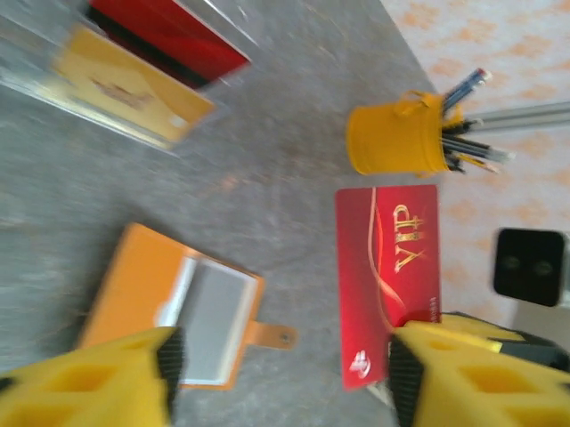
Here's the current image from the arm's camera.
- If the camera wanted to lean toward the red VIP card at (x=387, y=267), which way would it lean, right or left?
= right
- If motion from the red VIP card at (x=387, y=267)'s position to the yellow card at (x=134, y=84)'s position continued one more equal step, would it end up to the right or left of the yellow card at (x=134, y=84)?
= left
